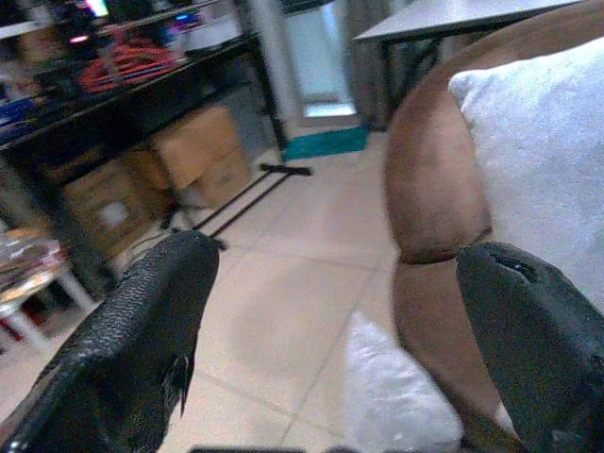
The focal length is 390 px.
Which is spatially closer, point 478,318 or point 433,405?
point 478,318

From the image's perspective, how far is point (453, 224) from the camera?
0.72 meters

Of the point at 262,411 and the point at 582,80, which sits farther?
the point at 262,411

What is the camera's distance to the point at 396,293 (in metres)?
0.74

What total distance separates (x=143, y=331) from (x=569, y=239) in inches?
16.68

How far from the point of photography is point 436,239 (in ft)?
2.35

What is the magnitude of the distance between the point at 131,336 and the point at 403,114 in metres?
0.72

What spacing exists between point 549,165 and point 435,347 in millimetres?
340

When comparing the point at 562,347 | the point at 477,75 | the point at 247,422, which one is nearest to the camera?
the point at 562,347

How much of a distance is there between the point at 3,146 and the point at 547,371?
4.771 ft

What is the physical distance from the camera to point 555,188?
0.39m

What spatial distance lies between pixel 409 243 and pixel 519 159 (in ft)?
1.10

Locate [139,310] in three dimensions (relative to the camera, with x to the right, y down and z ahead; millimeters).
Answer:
(-28, 14, 64)

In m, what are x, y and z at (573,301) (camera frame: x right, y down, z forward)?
(0.047, 0.013, 0.069)

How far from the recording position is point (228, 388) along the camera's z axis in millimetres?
1065

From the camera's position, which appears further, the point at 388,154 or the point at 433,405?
the point at 388,154

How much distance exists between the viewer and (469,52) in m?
0.75

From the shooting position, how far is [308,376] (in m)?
1.04

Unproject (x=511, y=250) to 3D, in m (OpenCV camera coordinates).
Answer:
(0.045, 0.006, 0.087)

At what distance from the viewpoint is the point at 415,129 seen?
0.69m

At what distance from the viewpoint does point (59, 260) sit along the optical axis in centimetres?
130.4

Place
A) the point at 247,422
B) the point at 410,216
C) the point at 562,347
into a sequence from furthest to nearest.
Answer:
1. the point at 247,422
2. the point at 410,216
3. the point at 562,347

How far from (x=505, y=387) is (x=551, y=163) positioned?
0.38 m
